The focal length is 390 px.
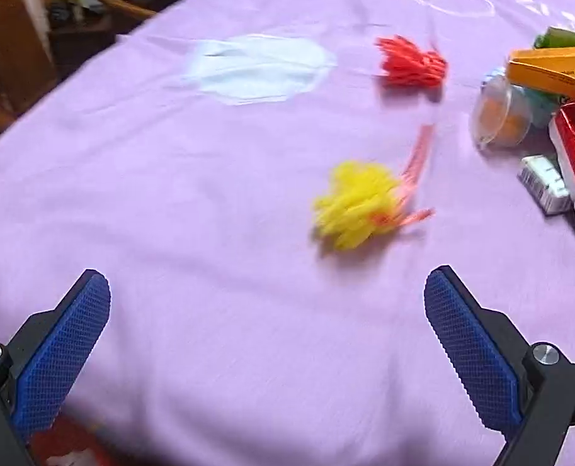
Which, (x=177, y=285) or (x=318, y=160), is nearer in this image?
(x=177, y=285)

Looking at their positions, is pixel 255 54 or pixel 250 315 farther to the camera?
pixel 255 54

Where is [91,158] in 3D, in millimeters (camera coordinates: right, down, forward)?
(-153, -54, 272)

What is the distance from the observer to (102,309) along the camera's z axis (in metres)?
0.106

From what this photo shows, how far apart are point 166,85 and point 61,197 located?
16.3cm

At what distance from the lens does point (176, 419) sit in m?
0.157

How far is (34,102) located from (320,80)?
35.13 inches

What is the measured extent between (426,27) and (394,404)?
450 mm

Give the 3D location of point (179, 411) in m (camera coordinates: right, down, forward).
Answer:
(-0.047, 0.083, 0.158)

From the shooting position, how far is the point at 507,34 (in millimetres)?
424

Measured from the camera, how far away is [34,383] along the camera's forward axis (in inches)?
2.53

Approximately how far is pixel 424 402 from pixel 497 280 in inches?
3.33

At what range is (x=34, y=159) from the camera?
0.891 ft

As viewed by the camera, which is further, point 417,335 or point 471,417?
point 417,335

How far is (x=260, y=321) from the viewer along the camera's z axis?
189mm

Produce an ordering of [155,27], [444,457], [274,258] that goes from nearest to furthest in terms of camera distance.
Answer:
1. [444,457]
2. [274,258]
3. [155,27]

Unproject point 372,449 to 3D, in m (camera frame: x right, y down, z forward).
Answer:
(0.037, 0.095, 0.146)

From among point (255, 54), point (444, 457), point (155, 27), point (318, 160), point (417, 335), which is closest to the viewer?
point (444, 457)

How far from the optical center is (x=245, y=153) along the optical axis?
0.896ft

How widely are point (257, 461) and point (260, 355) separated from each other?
0.168 ft

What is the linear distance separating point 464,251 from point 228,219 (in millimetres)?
142

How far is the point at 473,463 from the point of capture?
137 mm

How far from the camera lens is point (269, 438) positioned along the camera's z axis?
152 mm
